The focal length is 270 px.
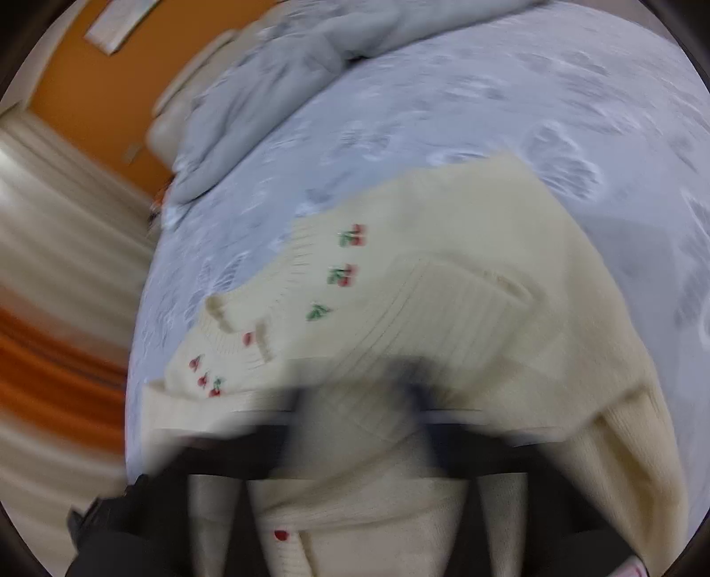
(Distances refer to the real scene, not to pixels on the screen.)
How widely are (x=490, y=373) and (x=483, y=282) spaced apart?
0.155 ft

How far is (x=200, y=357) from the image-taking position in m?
0.289

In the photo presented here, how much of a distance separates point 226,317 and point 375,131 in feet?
0.941

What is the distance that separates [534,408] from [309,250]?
21.7 cm

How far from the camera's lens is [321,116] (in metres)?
0.432

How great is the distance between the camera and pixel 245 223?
0.378 metres

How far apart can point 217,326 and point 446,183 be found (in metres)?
0.271

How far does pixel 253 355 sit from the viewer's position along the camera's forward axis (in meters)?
0.237

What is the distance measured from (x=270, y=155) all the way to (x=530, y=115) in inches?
18.23

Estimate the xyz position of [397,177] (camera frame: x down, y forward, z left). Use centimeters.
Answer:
(-10.5, 21.9, -3.6)

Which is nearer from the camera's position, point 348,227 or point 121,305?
point 348,227

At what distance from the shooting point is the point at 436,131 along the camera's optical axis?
0.236m

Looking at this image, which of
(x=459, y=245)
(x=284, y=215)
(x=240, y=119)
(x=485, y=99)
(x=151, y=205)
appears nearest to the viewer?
(x=459, y=245)

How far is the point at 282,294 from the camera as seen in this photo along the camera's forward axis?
9.81 inches

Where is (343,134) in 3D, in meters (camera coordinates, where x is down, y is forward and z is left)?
(-0.233, 0.340, 0.018)

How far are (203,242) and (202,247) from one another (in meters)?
0.012

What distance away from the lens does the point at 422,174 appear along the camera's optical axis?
7.96 inches

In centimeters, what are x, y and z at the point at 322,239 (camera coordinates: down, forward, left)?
(-5.3, 24.3, 3.0)

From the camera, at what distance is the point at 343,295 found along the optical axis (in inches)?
8.02

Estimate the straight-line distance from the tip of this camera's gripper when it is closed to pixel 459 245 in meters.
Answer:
0.095

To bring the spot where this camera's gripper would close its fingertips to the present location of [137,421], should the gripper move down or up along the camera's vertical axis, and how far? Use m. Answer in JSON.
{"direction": "down", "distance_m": 0.200}

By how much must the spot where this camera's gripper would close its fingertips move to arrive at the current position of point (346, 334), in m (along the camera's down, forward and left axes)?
(-0.013, 0.054, 0.008)

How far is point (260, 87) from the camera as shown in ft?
1.933

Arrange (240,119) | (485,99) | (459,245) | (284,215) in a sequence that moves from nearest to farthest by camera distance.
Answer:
(459,245) < (485,99) < (284,215) < (240,119)

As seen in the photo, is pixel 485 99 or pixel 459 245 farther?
pixel 485 99

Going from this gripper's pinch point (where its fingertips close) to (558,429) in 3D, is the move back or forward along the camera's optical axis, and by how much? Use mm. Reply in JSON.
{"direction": "back", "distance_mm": 40}

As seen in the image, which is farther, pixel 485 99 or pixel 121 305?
pixel 121 305
